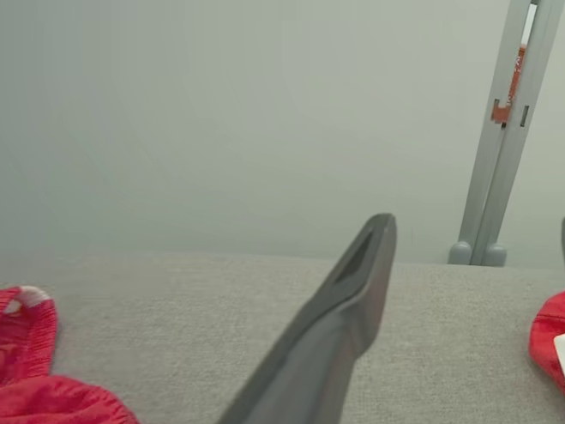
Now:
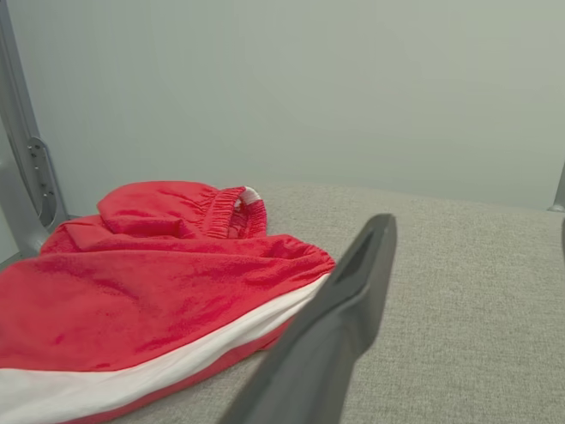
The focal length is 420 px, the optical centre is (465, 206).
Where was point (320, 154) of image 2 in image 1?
[182, 195]
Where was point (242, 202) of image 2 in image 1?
[22, 305]
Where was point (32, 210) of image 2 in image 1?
out of view
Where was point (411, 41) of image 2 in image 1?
[287, 65]
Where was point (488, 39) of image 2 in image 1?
[377, 65]
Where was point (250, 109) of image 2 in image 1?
[87, 143]
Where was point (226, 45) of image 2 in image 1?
[50, 67]
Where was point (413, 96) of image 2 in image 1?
[294, 127]
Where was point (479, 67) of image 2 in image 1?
[369, 95]
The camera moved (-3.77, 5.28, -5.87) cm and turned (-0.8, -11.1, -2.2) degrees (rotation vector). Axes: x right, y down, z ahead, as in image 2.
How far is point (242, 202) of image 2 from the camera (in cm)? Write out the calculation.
In image 1: (22, 305)
Lens distortion: too large to triangulate
Depth ≈ 36.5 cm
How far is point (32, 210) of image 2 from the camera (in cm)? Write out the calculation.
In image 1: out of view, so can't triangulate
Depth ≈ 69.6 cm
